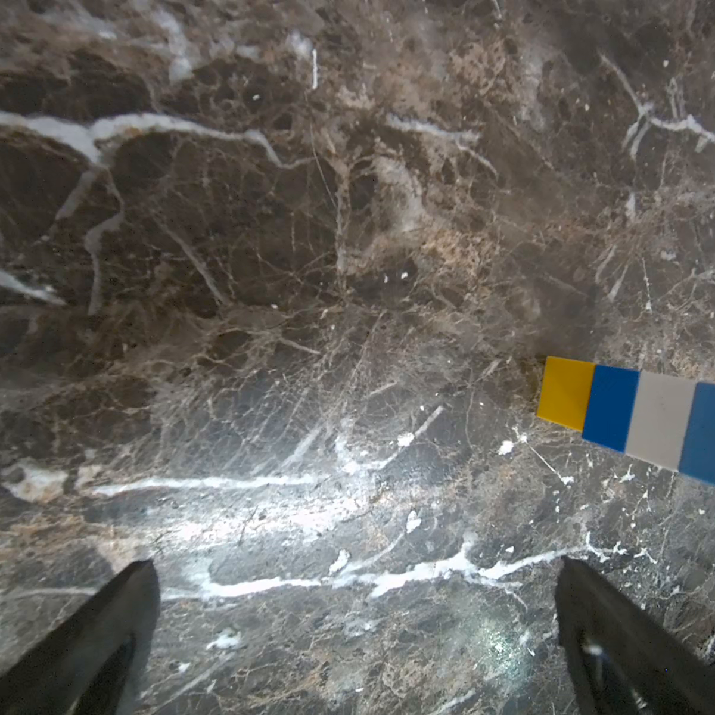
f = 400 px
The side of the gripper that the blue block near (613, 383) is on is the right.
The along-axis distance from the fingertips to the blue block near (613, 383) works out to 0.086 m.
